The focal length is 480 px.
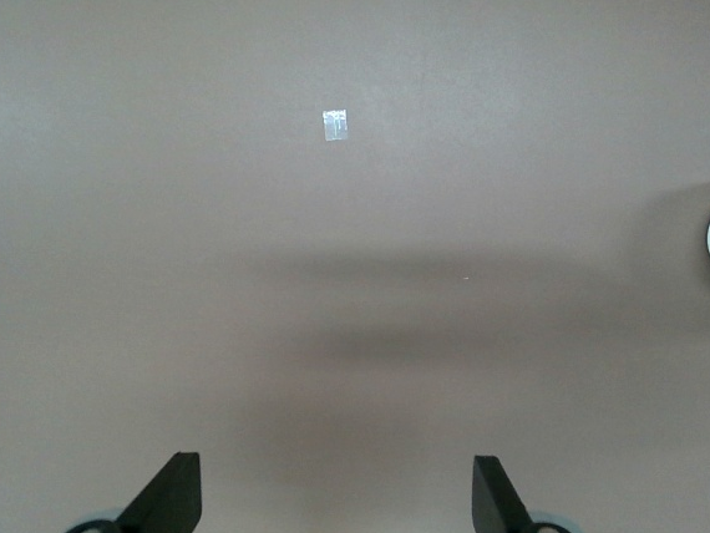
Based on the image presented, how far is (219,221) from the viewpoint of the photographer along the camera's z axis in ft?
1.814

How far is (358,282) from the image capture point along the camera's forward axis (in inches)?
21.55

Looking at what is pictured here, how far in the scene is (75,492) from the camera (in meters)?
0.653

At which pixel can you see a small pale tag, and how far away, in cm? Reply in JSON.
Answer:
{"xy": [333, 123], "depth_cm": 51.7}

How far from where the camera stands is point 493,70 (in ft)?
1.598

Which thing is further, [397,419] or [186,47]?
[397,419]

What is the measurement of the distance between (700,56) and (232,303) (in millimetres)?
550

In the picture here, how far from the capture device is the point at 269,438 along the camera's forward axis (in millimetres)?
601

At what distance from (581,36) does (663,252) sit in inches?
9.35

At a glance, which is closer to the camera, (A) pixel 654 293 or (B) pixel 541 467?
(A) pixel 654 293

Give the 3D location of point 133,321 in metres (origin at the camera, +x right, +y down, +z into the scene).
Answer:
(-0.269, 0.068, 0.590)

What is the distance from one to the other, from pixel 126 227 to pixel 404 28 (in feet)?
1.239

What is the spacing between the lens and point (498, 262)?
525 millimetres

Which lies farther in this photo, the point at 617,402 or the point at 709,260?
the point at 617,402

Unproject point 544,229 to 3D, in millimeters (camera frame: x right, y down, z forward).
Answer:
(204, -39, 512)

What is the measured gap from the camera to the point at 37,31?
1.750 ft

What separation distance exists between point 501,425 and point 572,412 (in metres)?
0.083

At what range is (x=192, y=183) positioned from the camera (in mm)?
548
